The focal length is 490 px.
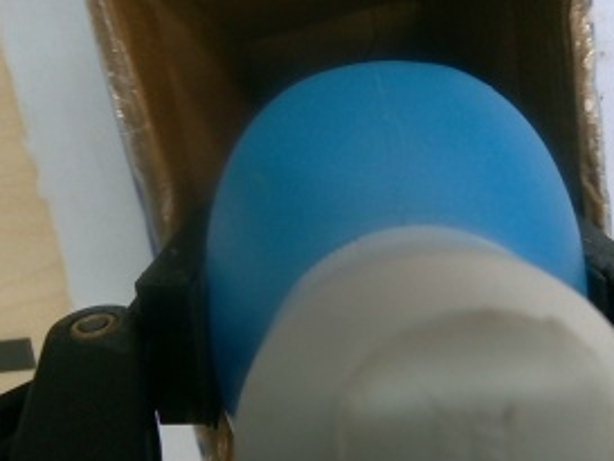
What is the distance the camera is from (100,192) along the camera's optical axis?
0.901ft

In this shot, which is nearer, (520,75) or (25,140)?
(520,75)

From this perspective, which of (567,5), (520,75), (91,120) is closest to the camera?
(567,5)

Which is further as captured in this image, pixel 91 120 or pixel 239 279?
pixel 91 120

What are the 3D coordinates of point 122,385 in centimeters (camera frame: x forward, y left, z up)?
(6.3, 2.3, -2.0)

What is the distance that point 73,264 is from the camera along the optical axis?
284 millimetres

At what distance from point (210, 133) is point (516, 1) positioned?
92 mm

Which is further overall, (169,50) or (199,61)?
(199,61)

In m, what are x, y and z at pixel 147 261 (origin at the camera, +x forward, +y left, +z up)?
(0.279, 0.089, -0.018)

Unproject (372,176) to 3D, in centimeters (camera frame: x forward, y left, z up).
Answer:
(7.1, -1.0, 0.8)

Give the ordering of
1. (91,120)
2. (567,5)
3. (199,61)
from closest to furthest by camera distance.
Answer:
1. (567,5)
2. (199,61)
3. (91,120)

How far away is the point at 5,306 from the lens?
0.991 ft

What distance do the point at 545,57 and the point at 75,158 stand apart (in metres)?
0.246

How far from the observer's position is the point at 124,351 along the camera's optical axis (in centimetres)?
6.9

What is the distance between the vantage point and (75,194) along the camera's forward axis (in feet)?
0.906

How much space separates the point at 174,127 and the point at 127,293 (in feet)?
0.621

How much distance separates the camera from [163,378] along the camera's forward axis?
8.1cm

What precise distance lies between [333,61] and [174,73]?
137mm

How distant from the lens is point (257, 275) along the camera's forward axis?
0.243 ft

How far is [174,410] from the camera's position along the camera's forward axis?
0.083m

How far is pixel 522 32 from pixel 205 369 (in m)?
0.107

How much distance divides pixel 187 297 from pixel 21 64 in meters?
0.254

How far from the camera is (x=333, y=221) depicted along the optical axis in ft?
0.230
